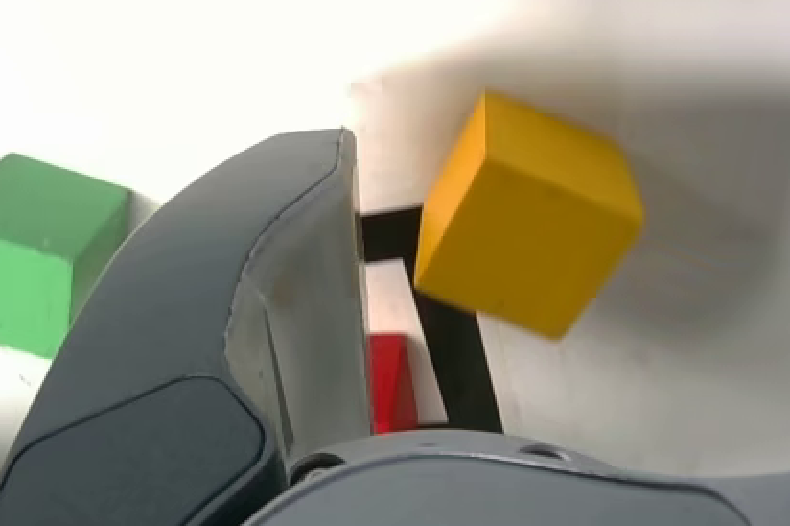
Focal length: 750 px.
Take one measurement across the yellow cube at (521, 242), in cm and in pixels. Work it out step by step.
Physical span ≈ 5.5 cm
Edge pixels: (490, 315), (572, 123)
Span in pixels = √((572 − 490)² + (315 − 123)²) = 209 px
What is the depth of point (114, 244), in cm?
22.9
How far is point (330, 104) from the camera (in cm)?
20.7
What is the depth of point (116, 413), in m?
0.073
